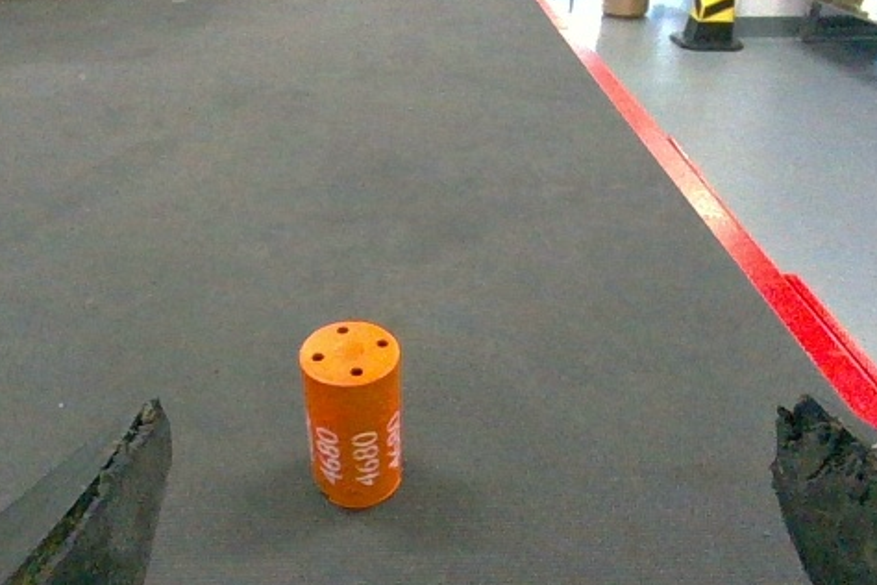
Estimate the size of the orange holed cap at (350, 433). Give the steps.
True size ≈ 8.8 cm
Edges: (350, 321), (350, 508)
Apparent size = 508 − 321 = 187 px
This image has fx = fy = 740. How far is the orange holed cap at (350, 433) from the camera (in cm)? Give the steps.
Distance from the camera = focal length × true size / apparent size = 740 × 8.8 / 187 = 34.8 cm
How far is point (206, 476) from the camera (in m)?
0.362
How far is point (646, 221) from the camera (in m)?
0.596
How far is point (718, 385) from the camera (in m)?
0.418
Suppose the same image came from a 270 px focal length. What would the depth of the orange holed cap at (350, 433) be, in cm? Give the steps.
Distance from the camera = focal length × true size / apparent size = 270 × 8.8 / 187 = 12.7 cm
